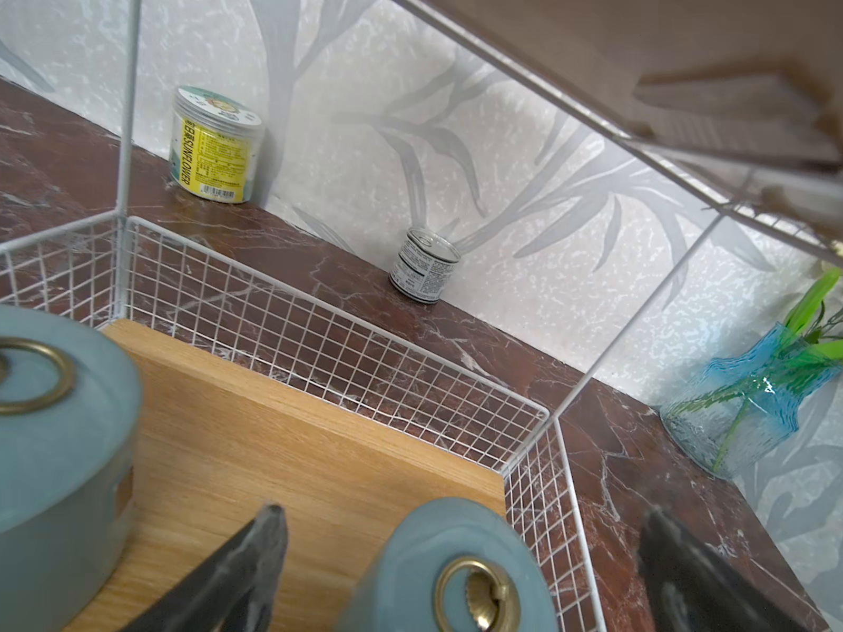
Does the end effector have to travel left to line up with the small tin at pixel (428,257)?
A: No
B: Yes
B
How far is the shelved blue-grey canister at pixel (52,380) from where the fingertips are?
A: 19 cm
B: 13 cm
B
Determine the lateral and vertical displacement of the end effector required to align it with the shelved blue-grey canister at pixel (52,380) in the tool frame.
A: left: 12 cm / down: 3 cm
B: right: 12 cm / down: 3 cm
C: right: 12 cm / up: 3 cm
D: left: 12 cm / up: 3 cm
D
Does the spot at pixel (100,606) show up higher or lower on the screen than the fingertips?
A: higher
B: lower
B
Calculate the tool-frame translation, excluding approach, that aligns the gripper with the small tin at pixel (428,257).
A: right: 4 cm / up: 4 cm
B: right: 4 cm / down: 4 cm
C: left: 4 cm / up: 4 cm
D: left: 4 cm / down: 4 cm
D
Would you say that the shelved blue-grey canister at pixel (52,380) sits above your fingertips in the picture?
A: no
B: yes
B
